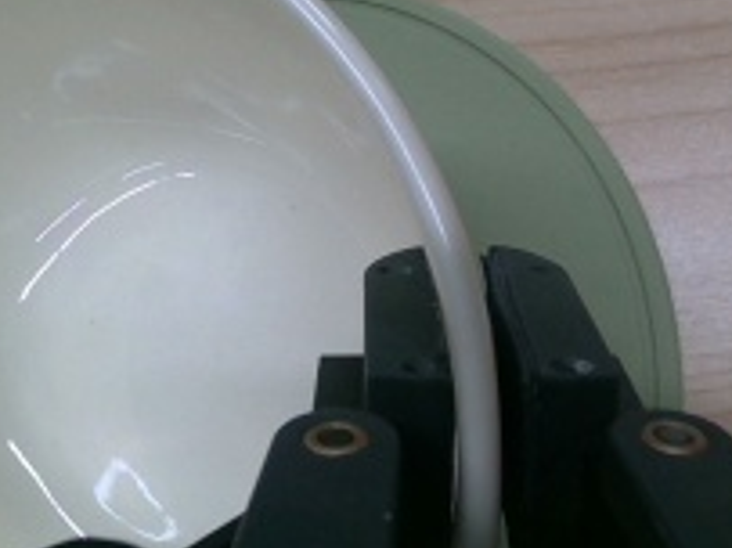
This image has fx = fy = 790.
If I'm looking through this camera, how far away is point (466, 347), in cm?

7 cm

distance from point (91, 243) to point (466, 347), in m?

0.09 m

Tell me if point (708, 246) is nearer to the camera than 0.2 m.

yes

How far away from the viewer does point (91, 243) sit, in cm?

14 cm

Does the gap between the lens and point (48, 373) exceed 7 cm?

yes

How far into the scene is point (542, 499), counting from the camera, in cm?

7 cm

